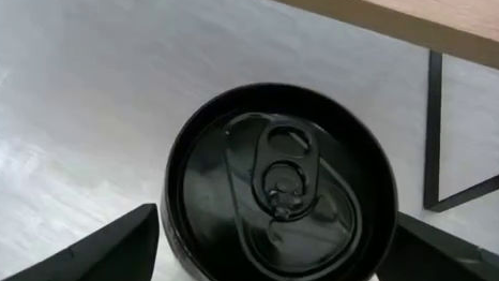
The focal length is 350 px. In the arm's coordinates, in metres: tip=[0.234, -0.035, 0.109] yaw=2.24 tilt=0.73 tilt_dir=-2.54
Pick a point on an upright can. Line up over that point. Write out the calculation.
Upright can: at (280, 197)
Spot straight below the gripper: (267, 220)
Gap right in the picture: about 0.001 m
Gap up in the picture: about 0.003 m
Picture right, in the arm's axes = (cos(yaw), sin(yaw)) = (cos(2.24), sin(2.24)) = (-0.620, 0.784)
Picture up, in the arm's axes = (-sin(yaw), cos(yaw)) = (-0.784, -0.620)
Move = gap right * picture right + gap up * picture up = 0.001 * (-0.620, 0.784) + 0.003 * (-0.784, -0.620) = (-0.003, -0.001) m
Target = tip + move = (0.234, -0.035) + (-0.003, -0.001) = (0.231, -0.036) m
Distance to move = sqrt((-0.003)^2 + (-0.001)^2) = 0.003 m
Lined up already (within 0.02 m)? 0.003 < 0.02, so yes
